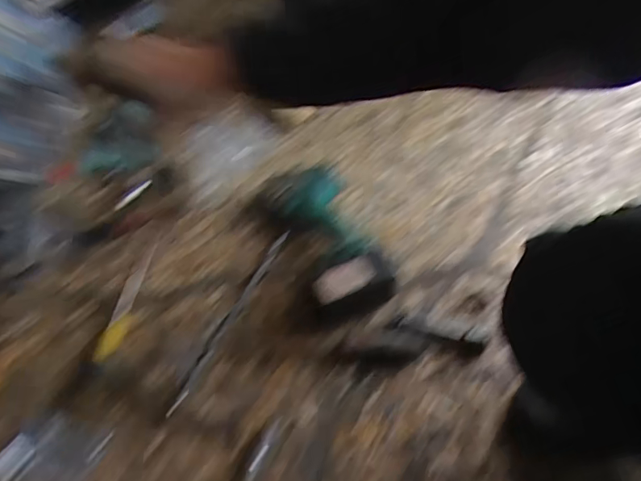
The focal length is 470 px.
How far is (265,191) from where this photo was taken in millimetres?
738

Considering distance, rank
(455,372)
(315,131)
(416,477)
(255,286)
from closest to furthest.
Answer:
1. (416,477)
2. (455,372)
3. (255,286)
4. (315,131)

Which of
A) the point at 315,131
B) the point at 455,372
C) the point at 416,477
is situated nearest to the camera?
the point at 416,477

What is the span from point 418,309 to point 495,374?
0.129 metres

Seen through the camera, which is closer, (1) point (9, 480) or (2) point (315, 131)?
(1) point (9, 480)

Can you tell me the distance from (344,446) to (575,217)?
0.507 metres

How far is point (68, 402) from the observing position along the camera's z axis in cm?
59.3

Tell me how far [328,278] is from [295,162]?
0.324m

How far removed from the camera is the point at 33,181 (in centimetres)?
48.8

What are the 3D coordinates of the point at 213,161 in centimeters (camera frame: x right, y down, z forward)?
(-17.9, -13.3, 78.2)

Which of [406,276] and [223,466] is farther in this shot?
[406,276]

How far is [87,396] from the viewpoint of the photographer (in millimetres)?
597

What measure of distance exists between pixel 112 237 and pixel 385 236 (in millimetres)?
445

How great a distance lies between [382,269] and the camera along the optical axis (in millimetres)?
615

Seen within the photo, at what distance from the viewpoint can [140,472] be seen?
1.803 feet

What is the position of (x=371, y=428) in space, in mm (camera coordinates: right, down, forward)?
(62, 229, 570)

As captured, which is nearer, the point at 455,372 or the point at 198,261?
the point at 455,372

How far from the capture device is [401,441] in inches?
22.05

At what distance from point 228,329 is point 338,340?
14.9 cm

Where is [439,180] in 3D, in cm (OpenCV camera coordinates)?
(20.3, -10.2, 78.8)

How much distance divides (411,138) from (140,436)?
64.2cm

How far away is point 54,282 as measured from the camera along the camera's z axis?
0.704 m

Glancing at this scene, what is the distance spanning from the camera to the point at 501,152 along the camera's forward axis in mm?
826
